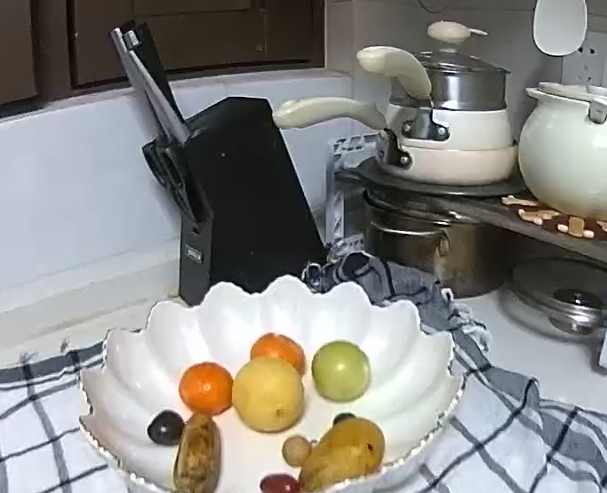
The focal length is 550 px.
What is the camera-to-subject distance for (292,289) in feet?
1.708

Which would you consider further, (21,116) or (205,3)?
(205,3)

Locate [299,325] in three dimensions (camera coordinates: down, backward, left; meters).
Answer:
(0.073, -0.507, 0.003)

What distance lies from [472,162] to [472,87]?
0.284ft

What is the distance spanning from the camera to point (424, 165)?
0.599m

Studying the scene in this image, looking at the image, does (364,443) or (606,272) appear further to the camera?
(606,272)

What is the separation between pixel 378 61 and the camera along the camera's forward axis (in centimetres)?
46.0

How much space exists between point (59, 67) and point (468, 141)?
0.487m

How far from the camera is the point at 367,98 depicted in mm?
764

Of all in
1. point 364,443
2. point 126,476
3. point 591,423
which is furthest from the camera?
point 591,423

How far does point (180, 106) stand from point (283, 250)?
0.216 meters

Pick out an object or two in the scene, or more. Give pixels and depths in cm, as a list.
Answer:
- rack (587,246): 45.4 cm
- mango (344,455): 32.0 cm
- white scalloped bowl (402,329): 46.0 cm
- yellow lemon (268,393): 38.6 cm
- green apple (341,369): 42.2 cm
- spotted banana (195,451): 35.0 cm

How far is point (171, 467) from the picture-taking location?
0.366 metres

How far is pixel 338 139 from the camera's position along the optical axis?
0.699 metres

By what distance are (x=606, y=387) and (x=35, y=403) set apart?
1.792 feet

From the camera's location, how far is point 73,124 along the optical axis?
0.570 m

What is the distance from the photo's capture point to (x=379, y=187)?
65.1 cm

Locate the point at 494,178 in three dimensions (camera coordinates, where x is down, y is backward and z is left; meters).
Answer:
(-0.083, -0.598, -0.214)
